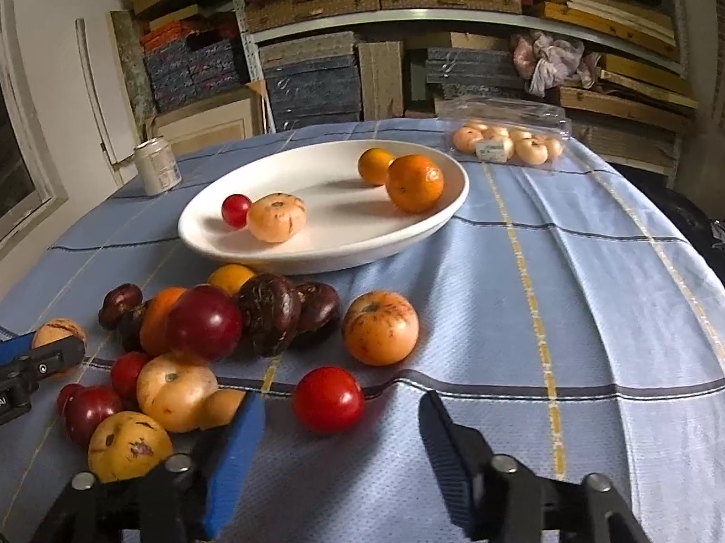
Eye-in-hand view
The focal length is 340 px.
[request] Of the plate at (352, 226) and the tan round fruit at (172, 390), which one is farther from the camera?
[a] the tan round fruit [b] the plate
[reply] b
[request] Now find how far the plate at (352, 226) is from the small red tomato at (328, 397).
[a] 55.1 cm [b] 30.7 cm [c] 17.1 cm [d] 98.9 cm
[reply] c
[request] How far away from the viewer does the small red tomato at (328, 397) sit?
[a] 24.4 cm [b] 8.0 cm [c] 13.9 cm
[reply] c
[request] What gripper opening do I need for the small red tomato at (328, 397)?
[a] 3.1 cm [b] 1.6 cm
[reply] a
